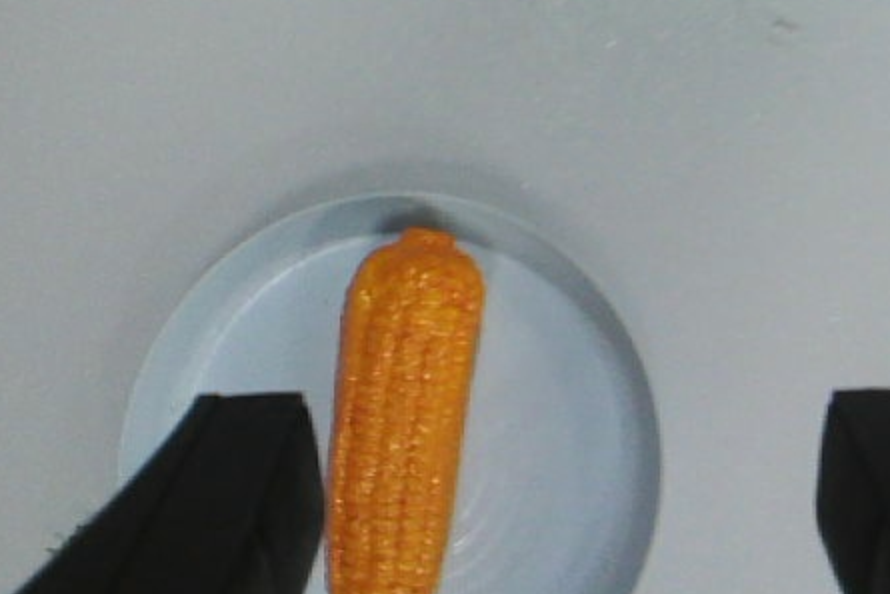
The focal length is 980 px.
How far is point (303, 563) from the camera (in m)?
0.10
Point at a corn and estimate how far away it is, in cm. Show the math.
Location: (417, 295)
Edge pixels: (333, 434), (459, 453)
Size in pixels = √((459 - 333)² + (453 - 434)²) = 127 px
Actual size ≈ 4.1 cm
Distance from the camera = focal length · actual size / size in pixels = 980 · 4.1 / 127 = 31.6 cm
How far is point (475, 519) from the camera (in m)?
0.35
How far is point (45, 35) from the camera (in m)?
0.37
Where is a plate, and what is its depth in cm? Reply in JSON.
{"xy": [559, 481], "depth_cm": 34.7}
